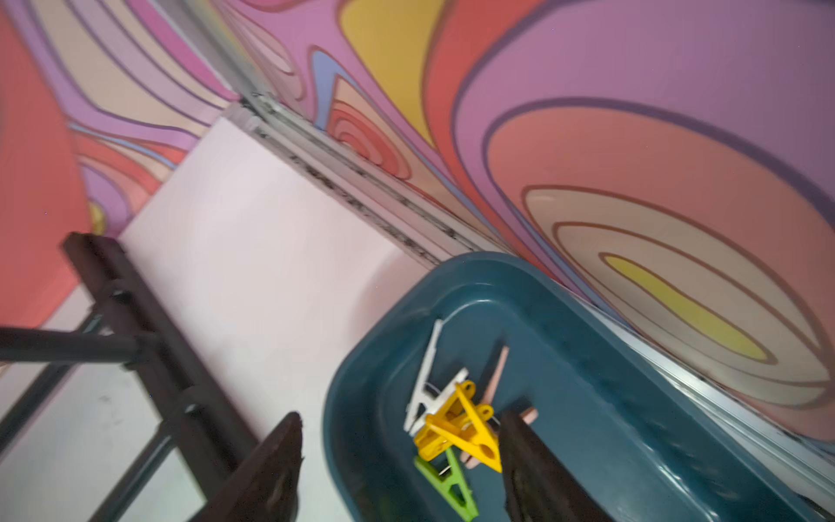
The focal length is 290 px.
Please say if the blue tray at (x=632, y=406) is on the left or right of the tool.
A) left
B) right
B) right

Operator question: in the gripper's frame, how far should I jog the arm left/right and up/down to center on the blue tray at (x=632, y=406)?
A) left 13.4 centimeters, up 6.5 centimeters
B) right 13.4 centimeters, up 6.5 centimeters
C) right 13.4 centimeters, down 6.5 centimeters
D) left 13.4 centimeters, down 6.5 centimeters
C) right 13.4 centimeters, down 6.5 centimeters

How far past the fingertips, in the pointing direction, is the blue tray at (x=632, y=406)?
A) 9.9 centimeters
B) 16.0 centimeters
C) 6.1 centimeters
C) 6.1 centimeters

